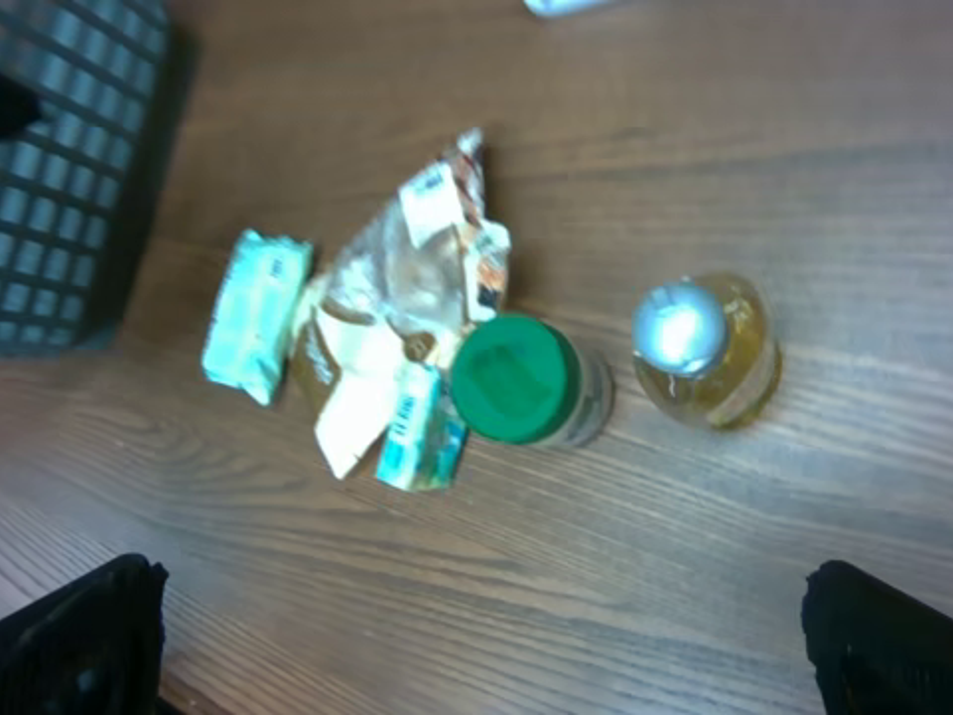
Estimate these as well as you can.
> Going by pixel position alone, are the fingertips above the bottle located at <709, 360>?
no
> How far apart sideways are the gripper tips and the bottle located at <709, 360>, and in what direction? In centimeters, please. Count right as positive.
+7
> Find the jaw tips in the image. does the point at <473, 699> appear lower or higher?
lower
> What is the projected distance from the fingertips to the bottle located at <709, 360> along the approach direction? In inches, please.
5
